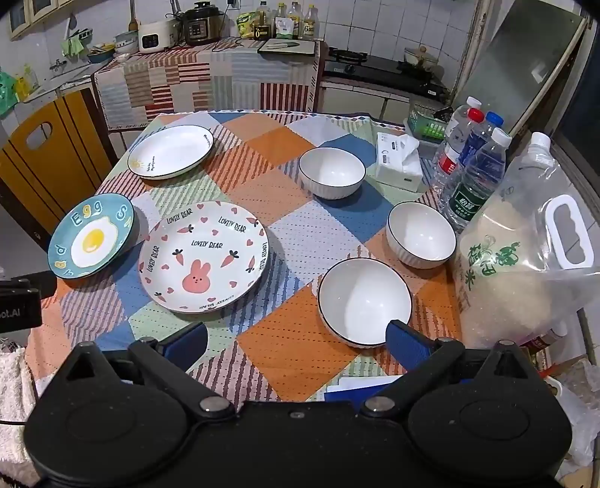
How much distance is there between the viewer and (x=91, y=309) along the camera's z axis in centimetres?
35.8

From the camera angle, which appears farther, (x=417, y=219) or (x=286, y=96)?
(x=286, y=96)

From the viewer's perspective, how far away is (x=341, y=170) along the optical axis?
0.518m

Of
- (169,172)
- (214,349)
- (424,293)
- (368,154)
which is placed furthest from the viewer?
(368,154)

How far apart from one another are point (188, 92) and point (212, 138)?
3.453 ft

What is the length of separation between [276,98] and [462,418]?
156.3 centimetres

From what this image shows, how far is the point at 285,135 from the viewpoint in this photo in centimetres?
63.1

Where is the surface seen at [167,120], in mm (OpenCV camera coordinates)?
(-376, -409, 677)

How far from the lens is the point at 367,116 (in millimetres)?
699

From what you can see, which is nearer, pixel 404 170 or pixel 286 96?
pixel 404 170

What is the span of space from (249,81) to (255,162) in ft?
3.269

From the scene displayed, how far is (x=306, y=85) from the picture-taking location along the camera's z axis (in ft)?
4.068

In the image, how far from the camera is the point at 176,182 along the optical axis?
524 mm

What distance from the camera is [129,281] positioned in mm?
393

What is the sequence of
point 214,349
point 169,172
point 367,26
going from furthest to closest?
1. point 367,26
2. point 169,172
3. point 214,349

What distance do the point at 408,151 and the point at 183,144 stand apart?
505 millimetres

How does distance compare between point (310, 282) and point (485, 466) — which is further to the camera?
point (310, 282)

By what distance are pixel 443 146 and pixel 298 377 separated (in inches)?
21.93

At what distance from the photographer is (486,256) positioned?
0.304m

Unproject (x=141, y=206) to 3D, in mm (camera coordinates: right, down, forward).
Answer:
(-304, -108, 485)

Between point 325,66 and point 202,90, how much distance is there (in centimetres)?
67.6

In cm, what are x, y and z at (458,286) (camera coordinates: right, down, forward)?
(24.1, 3.8, 36.7)

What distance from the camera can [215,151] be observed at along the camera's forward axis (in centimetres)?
58.6
